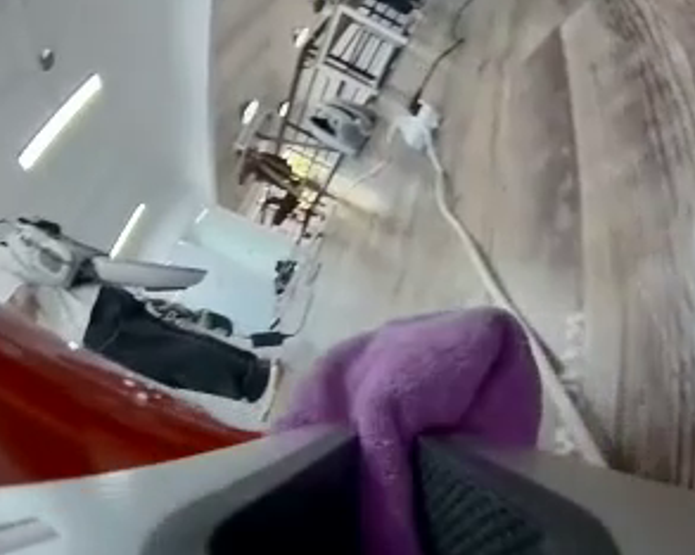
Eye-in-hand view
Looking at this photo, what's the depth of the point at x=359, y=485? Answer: 10.0 centimeters
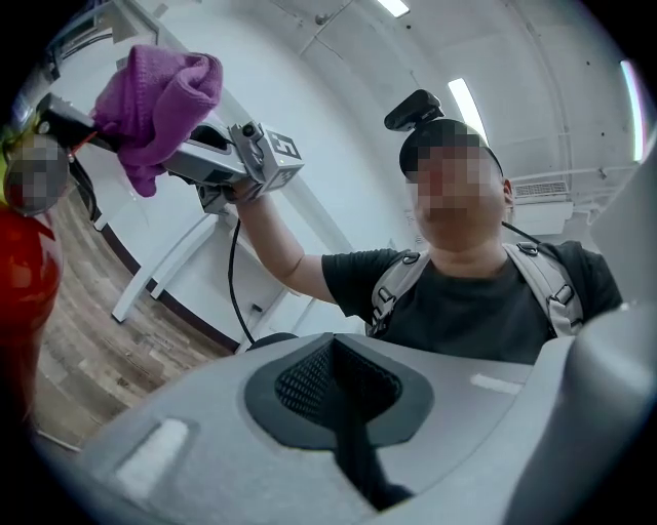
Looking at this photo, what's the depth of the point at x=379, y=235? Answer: 207.6 centimeters
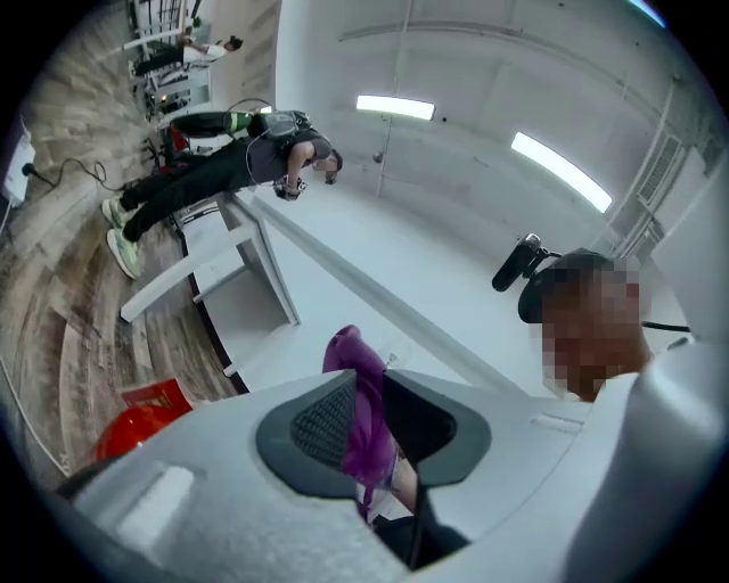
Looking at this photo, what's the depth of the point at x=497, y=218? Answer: 193.4 centimeters
